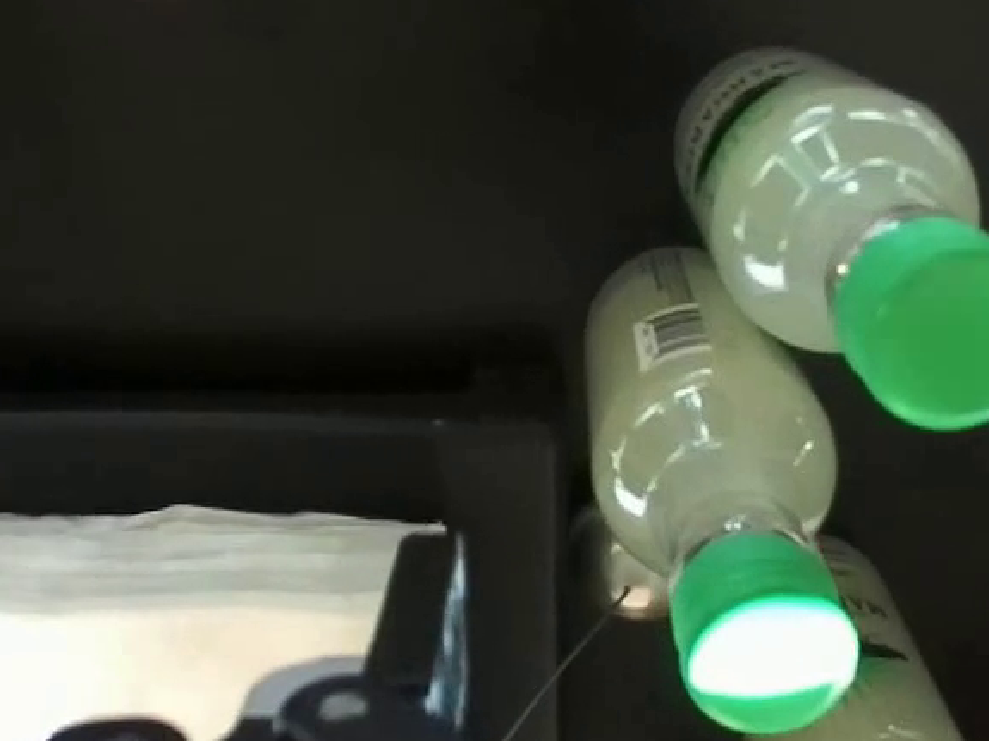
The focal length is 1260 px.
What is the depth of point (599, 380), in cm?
26.9
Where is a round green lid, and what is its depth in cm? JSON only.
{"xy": [764, 633], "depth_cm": 17.8}
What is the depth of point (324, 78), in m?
0.31
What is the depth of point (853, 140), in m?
0.21
